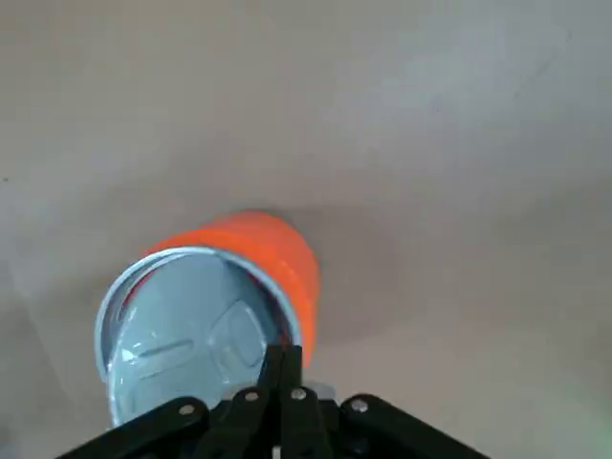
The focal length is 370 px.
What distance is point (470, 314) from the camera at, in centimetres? 47.7 cm
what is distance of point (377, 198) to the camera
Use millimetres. 463 mm
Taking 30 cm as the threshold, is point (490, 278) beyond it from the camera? Yes
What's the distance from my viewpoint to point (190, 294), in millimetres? 275 mm
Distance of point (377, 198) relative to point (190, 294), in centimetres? 27.1 cm
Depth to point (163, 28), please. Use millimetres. 449 mm
